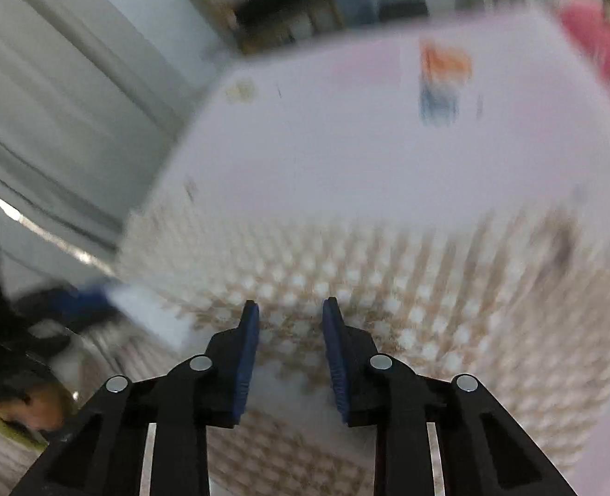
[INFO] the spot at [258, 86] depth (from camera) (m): 0.358
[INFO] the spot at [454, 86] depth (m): 0.210
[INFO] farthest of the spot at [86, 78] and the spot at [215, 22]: spot at [215, 22]
